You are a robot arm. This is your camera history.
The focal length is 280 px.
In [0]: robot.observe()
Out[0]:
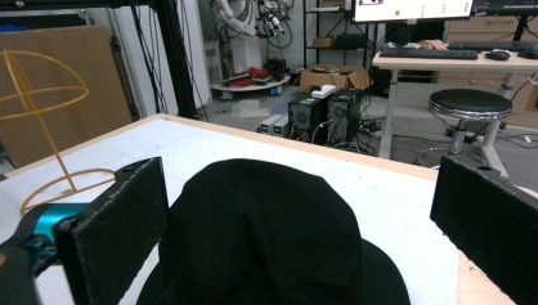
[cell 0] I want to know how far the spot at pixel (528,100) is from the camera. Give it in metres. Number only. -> 2.12
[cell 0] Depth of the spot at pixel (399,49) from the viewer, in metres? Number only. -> 1.46
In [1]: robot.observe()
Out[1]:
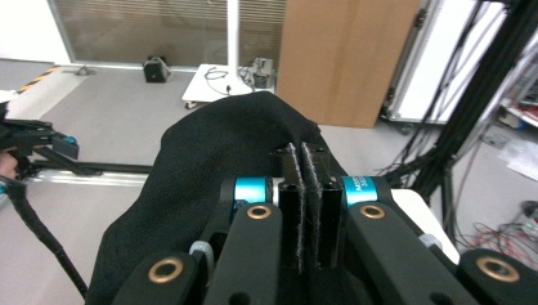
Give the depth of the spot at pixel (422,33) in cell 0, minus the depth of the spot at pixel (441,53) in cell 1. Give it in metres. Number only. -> 0.55
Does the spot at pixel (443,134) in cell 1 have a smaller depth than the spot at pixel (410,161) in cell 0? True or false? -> True.
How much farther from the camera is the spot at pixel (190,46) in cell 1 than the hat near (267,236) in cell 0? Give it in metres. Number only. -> 2.29
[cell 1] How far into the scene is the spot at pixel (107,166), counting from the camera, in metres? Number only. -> 1.49
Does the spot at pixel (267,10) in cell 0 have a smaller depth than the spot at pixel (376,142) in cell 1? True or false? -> False.
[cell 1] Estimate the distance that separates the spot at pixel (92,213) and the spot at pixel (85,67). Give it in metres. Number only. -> 1.83
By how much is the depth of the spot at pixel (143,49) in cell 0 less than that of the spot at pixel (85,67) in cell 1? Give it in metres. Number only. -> 1.13
